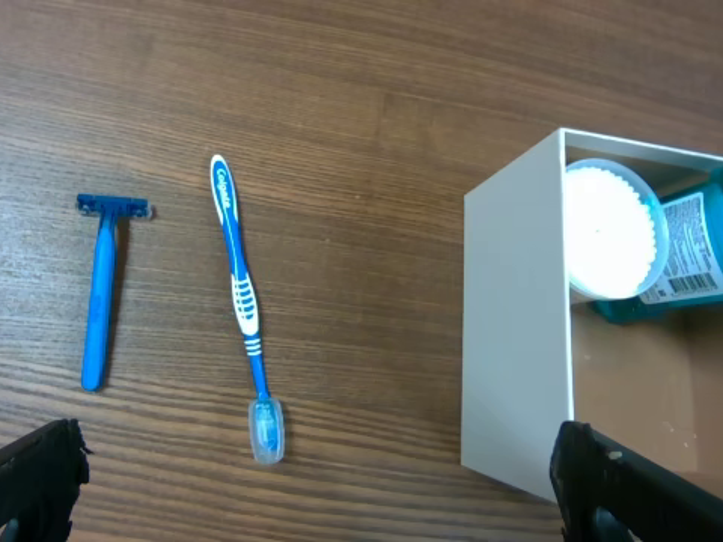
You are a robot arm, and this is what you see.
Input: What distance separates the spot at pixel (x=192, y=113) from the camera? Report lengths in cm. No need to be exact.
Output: 31cm
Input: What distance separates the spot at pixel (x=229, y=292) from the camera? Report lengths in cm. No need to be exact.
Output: 30cm
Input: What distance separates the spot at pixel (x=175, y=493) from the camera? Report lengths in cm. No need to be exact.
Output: 27cm
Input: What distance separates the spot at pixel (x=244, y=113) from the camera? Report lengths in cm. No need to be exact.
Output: 32cm
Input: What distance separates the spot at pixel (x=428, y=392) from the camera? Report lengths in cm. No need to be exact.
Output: 32cm
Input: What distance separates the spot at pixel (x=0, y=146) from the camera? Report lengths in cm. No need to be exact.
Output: 27cm
